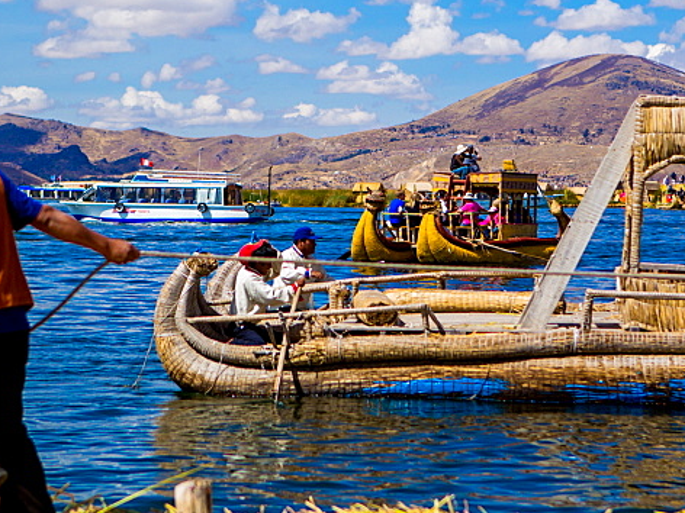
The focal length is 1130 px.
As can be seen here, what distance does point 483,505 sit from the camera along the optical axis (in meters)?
10.1

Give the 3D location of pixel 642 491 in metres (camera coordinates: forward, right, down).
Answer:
(10.43, 2.73, 2.14)

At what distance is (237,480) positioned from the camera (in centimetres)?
1091

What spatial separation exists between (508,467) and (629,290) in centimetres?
362

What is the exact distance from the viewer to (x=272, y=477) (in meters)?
11.0

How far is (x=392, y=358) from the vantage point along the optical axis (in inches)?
536

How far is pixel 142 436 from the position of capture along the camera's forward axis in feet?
43.3

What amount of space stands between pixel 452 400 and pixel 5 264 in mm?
9034

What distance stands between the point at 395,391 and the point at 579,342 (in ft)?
7.42

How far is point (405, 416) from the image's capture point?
44.2ft

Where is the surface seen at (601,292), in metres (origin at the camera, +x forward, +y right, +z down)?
(12.84, 2.93, 0.40)

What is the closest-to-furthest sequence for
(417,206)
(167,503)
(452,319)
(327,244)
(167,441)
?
(167,503), (167,441), (452,319), (417,206), (327,244)

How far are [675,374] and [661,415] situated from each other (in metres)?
0.53

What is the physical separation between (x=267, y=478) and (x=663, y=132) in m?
6.32

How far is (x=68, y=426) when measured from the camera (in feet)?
46.1

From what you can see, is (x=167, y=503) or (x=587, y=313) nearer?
(x=167, y=503)

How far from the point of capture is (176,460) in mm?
11939

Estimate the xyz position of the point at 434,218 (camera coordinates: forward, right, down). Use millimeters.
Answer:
(37522, 3058, -1281)

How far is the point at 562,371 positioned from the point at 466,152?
32.0 meters

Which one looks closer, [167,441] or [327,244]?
[167,441]

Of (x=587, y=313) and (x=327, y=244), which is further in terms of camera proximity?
(x=327, y=244)

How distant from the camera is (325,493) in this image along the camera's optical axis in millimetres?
10475

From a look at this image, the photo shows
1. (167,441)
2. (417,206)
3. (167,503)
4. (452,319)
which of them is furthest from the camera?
(417,206)
